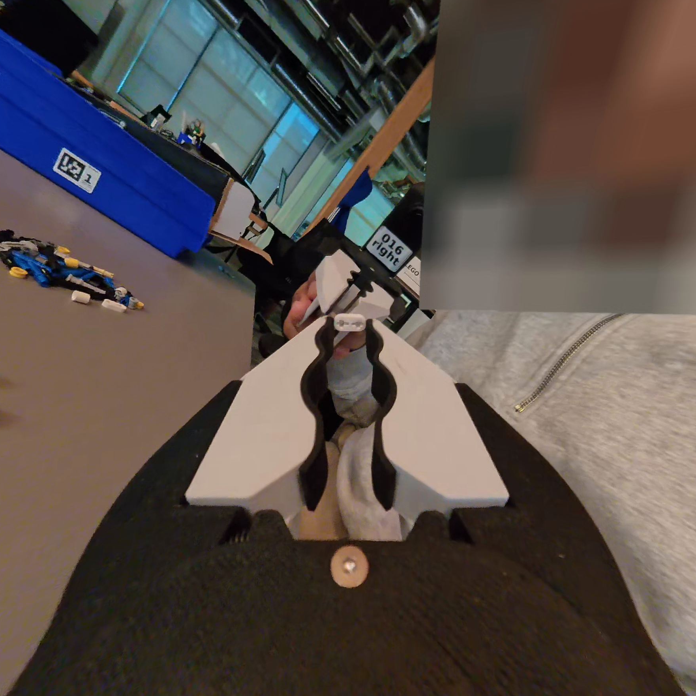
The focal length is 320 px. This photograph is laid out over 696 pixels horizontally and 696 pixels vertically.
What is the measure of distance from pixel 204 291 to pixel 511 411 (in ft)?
1.285

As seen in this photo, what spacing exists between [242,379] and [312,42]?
5.534m

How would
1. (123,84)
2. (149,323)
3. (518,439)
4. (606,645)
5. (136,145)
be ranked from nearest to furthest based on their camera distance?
(606,645)
(518,439)
(149,323)
(136,145)
(123,84)

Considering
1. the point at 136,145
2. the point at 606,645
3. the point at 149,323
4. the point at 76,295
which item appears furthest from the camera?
the point at 136,145

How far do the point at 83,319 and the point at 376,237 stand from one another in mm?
242

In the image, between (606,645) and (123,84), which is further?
(123,84)

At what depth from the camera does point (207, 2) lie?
4588 mm

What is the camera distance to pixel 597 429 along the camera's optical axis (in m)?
0.200

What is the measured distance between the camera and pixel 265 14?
408.2cm

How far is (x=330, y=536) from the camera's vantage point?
0.743 ft

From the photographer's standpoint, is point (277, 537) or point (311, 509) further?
point (311, 509)

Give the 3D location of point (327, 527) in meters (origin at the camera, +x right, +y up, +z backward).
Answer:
(-0.015, -0.132, -0.234)

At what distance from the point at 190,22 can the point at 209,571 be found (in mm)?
7282

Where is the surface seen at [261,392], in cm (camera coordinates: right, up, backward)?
(-2.5, -1.3, -9.1)

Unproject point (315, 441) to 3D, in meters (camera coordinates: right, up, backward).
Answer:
(-0.008, -0.022, -0.076)

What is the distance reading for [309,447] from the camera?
7.4cm

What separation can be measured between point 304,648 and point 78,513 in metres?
0.132

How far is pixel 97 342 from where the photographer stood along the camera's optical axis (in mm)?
211

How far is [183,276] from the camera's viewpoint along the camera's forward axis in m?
0.425

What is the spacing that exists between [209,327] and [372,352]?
27.0 cm

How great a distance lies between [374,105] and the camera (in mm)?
3819

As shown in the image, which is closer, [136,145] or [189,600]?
[189,600]

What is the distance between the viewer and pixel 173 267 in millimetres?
423
